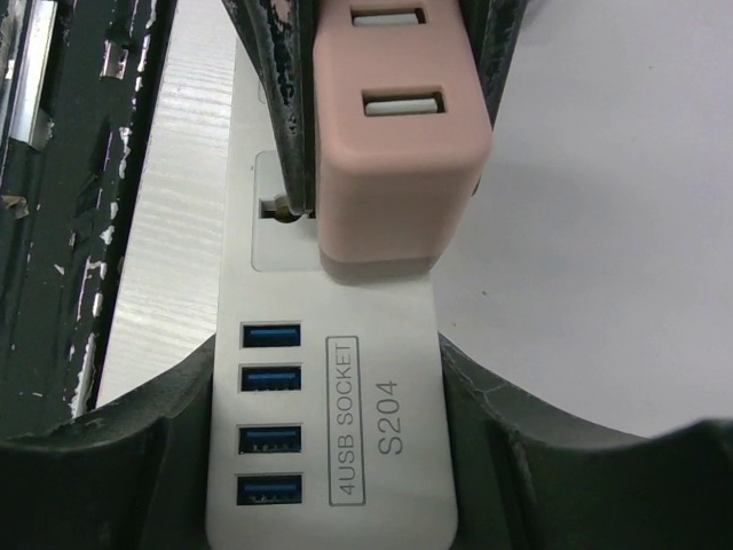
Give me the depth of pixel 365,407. 4.0in
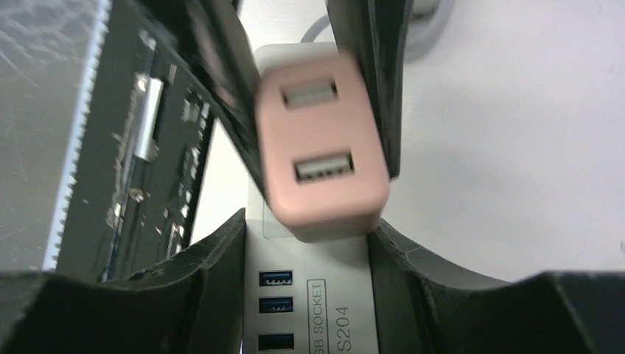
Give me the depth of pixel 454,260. 9.0in
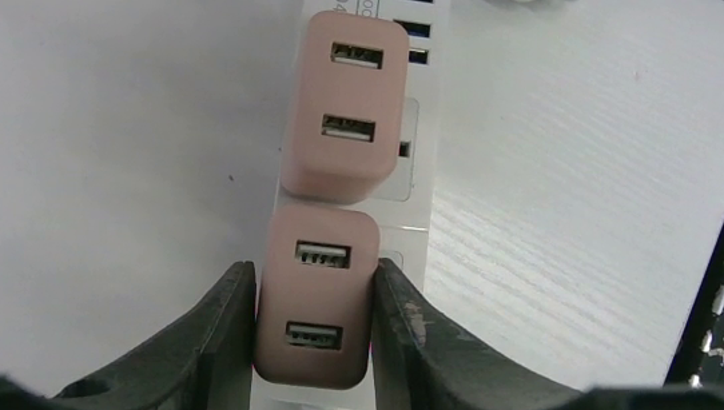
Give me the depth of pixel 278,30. 8.4in
